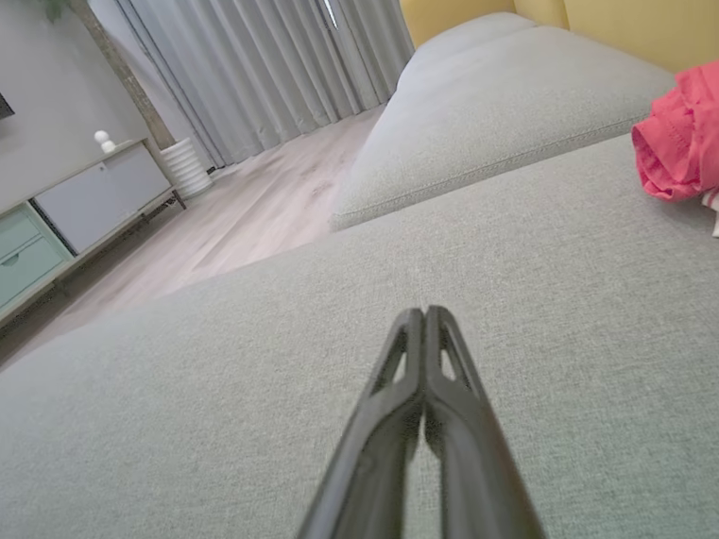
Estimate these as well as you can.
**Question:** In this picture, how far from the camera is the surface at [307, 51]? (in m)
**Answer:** 3.526 m

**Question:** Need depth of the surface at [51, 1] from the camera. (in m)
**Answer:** 2.998 m

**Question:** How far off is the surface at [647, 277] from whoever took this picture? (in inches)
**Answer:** 8.7 in

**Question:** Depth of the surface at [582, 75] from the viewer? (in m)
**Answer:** 0.674 m

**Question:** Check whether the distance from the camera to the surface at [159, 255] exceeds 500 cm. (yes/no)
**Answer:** no

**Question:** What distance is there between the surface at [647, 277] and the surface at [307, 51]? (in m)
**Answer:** 3.710 m

